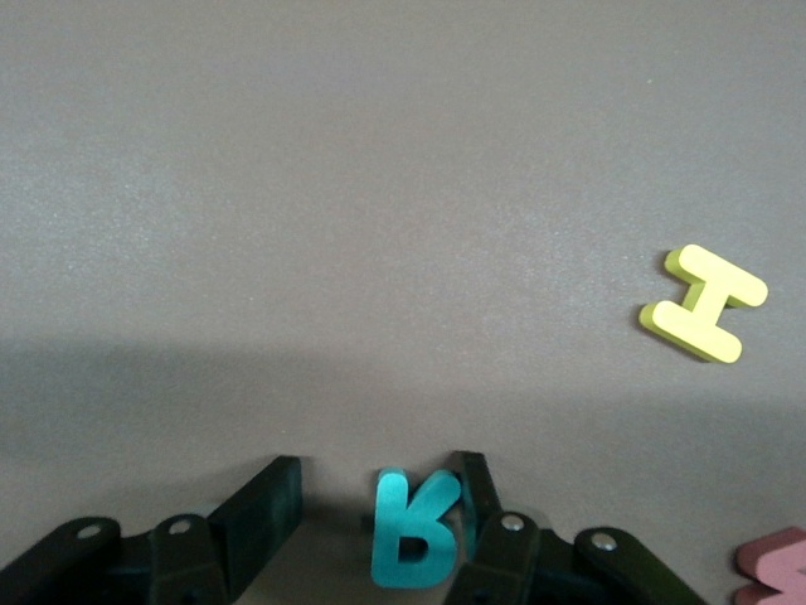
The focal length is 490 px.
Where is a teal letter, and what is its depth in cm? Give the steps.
Pixel: (413, 530)
Edges: (374, 526), (451, 530)
Apparent span = √((451 - 374)² + (530 - 526)²) = 77 px
Physical span ≈ 2.2 cm
Depth = focal length · physical span / apparent span = 490 · 2.2 / 77 = 14.0 cm
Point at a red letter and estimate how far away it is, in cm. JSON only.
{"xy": [776, 574], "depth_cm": 15.2}
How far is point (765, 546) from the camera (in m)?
0.155
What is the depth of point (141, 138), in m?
0.149
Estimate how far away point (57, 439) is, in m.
0.144
